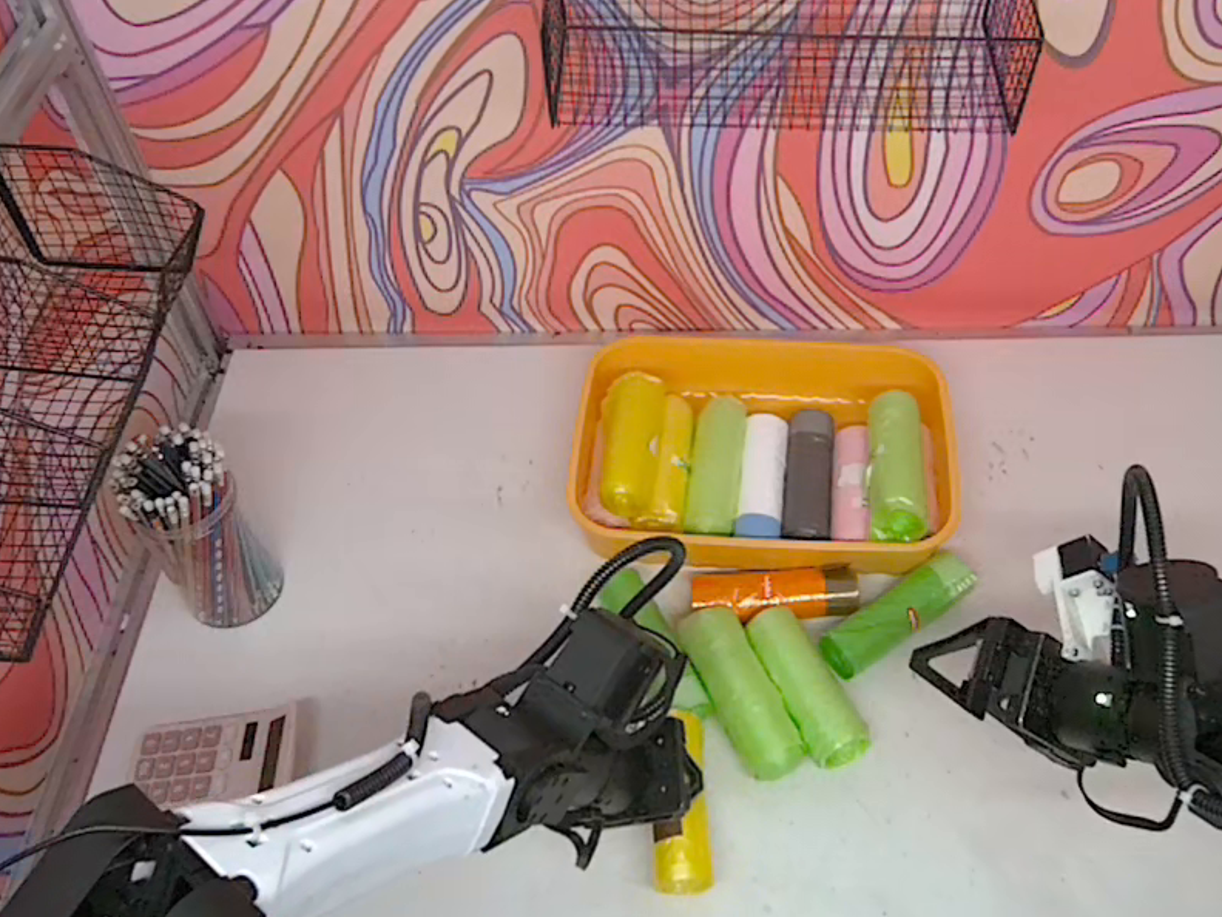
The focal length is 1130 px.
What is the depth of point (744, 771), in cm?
90.1
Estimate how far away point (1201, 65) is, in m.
1.031
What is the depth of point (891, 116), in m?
1.070
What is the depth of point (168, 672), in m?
0.979
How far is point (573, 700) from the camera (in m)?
0.684
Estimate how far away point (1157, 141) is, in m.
1.086
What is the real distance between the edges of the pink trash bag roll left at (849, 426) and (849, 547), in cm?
12.2
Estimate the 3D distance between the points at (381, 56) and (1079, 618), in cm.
75.3
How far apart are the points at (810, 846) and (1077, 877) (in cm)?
20.3
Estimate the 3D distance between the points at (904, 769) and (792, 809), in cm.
9.9
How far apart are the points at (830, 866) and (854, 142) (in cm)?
65.6
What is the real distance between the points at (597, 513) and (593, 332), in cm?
30.6
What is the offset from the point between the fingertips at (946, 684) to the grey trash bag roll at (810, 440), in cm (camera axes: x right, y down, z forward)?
-7.4, -18.0, 26.1
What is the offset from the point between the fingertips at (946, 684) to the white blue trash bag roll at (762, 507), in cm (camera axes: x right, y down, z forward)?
-12.3, -11.9, 20.1
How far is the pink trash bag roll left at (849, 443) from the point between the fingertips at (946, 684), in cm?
30.4
